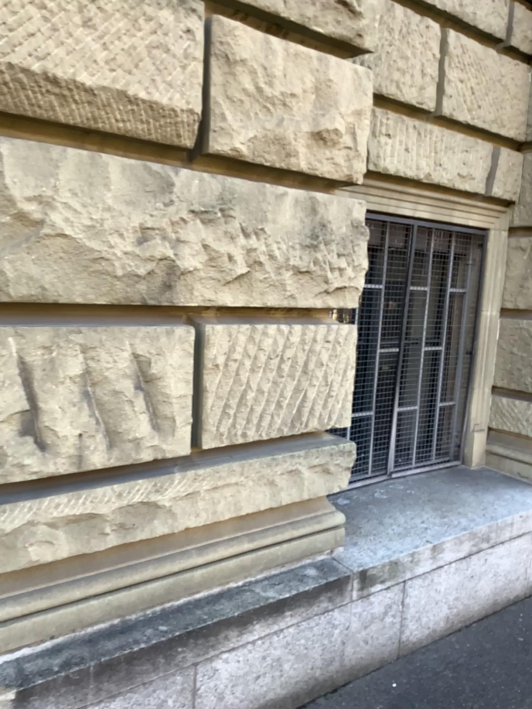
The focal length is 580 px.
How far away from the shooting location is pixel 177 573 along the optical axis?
208 cm

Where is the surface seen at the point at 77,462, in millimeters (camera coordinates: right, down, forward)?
(-568, 351, 1768)

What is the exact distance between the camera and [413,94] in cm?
298

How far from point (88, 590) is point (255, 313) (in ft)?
3.58

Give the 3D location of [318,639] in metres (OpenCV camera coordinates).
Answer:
(0.22, 1.18, 2.34)

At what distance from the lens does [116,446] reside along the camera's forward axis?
1.84 metres

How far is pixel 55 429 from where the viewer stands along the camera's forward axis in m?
1.71

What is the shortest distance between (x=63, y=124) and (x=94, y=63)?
19cm

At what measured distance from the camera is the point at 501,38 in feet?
11.2

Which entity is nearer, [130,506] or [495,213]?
[130,506]

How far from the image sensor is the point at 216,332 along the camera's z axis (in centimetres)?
206

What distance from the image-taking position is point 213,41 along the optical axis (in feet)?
6.23

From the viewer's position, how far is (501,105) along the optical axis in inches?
136

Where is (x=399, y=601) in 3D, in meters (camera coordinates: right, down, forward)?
(0.60, 1.14, 2.62)

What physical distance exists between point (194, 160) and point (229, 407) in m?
0.88

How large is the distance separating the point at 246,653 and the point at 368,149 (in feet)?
7.29

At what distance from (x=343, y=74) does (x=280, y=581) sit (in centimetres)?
197

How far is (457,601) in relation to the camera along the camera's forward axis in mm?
2914

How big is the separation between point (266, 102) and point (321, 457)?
1364 millimetres

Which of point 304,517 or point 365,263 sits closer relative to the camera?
point 304,517

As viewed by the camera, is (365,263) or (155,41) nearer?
(155,41)

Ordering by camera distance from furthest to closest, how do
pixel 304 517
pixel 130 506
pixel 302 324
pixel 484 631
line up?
pixel 484 631, pixel 304 517, pixel 302 324, pixel 130 506

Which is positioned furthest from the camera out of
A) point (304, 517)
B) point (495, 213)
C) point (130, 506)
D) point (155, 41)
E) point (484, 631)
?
point (495, 213)
